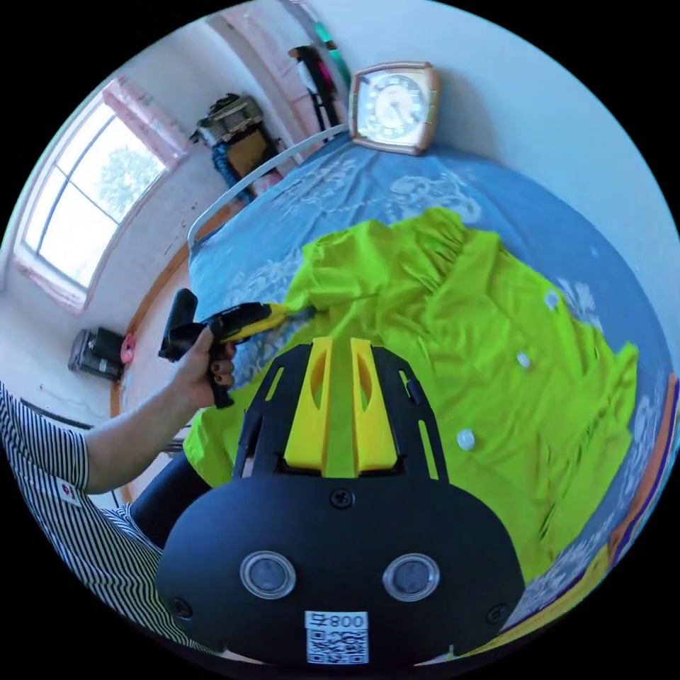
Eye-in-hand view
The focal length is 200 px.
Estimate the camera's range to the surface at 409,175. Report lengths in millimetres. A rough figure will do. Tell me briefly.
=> Depth: 508 mm.
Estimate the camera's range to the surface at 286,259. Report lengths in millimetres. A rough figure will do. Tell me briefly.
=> Depth: 552 mm.
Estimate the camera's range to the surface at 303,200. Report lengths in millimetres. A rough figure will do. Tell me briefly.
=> Depth: 641 mm.
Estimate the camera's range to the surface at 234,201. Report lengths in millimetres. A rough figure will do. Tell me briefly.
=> Depth: 2229 mm.
